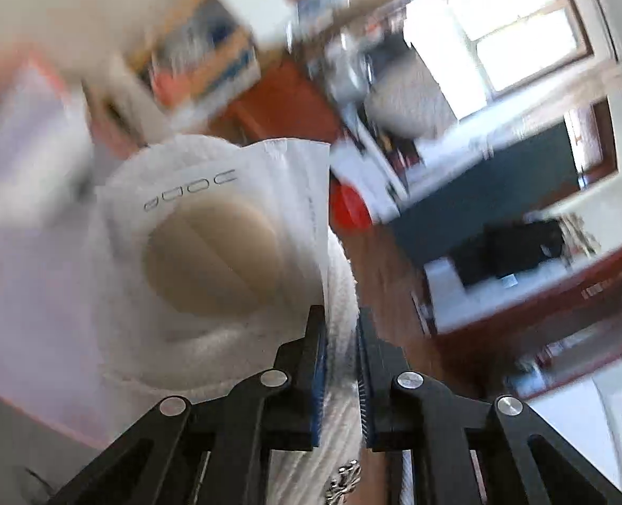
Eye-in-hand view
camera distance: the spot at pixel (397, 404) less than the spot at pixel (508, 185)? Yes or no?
Yes.

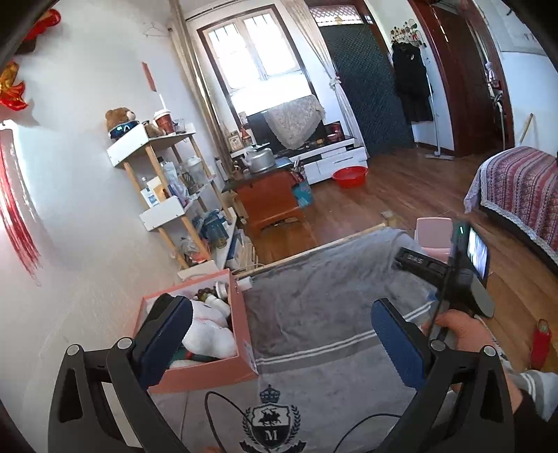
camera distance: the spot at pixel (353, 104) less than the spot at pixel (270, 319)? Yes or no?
No.

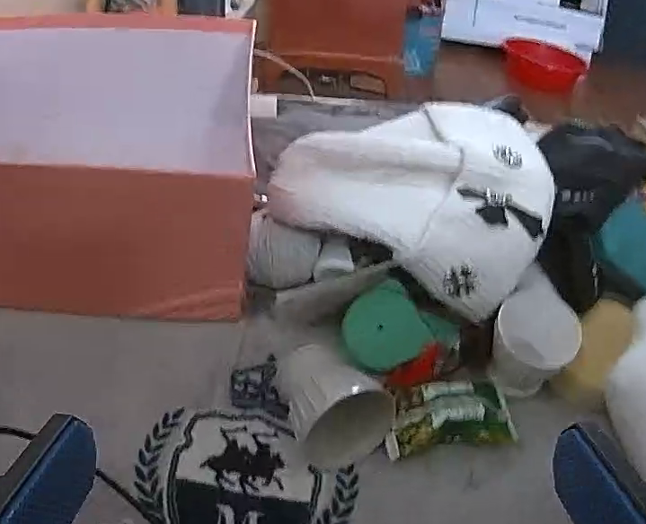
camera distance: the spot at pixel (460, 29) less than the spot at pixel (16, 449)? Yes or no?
No.

